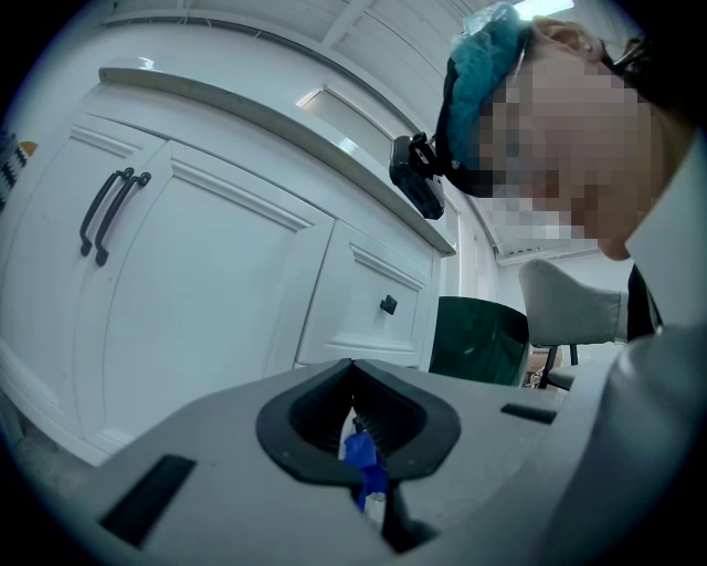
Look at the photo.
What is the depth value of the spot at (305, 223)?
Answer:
235 mm
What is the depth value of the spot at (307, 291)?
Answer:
230 mm
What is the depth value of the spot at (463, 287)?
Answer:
2127 mm
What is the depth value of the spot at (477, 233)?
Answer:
2733 mm
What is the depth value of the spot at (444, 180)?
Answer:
2023 mm
